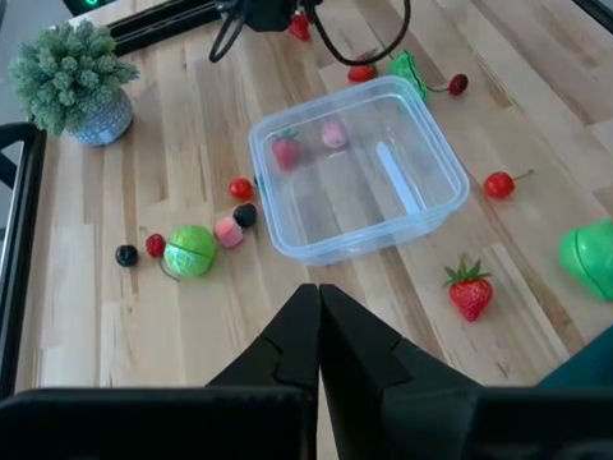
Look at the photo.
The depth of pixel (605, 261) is 31.0 centimeters.
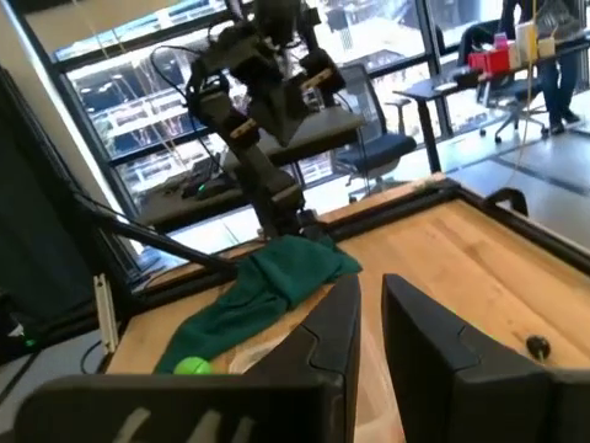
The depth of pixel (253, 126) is 58.9 centimeters.
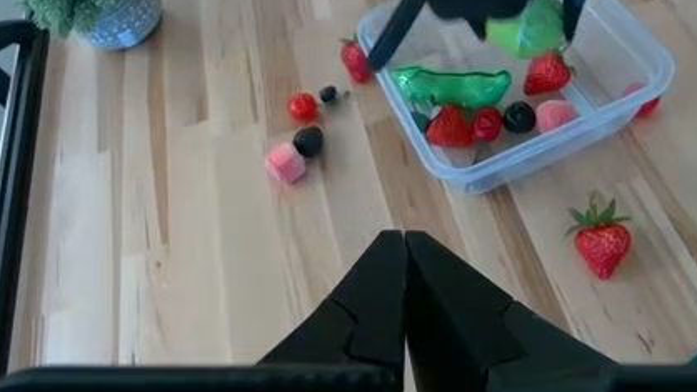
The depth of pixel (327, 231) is 40.6 centimeters.
